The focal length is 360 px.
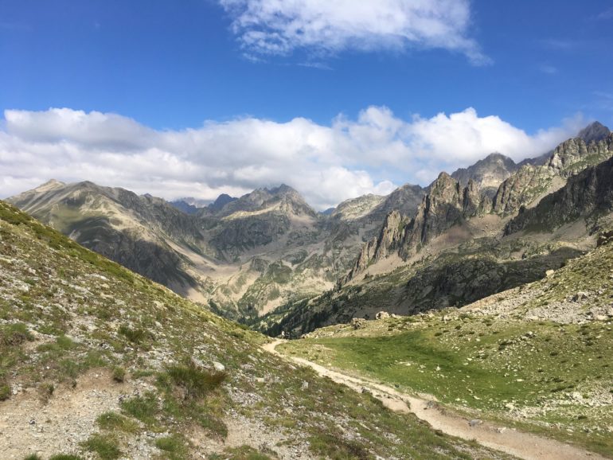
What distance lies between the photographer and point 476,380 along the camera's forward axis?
143 feet

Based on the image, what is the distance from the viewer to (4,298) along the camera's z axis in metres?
23.2

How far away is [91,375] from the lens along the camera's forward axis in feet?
64.5

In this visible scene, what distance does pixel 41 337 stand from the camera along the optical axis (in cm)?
2097

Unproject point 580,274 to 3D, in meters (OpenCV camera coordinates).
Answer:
(47.85, 7.85, 63.22)

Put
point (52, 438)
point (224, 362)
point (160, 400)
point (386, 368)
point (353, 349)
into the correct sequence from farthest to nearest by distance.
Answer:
point (353, 349), point (386, 368), point (224, 362), point (160, 400), point (52, 438)

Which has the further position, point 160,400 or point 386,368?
point 386,368

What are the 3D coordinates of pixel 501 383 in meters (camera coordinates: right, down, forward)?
(22.54, 17.84, 41.97)

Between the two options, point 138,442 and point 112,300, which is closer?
point 138,442

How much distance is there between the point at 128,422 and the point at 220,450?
184 inches

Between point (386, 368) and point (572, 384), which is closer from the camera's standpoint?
point (572, 384)

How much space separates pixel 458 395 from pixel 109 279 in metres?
41.7

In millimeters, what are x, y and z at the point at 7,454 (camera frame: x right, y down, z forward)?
(-10789, 8088, 13078)

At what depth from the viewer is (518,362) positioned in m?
44.7

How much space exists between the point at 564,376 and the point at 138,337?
141 feet

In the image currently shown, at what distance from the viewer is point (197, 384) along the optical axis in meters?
22.9

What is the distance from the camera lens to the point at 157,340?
27828 millimetres

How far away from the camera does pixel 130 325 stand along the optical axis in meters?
28.2

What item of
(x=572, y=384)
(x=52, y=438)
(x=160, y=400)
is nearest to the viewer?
(x=52, y=438)

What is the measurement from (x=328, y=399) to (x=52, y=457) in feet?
72.4

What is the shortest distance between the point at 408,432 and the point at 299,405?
31.0ft

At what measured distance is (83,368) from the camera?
19766 mm

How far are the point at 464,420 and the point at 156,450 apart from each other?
3065 centimetres
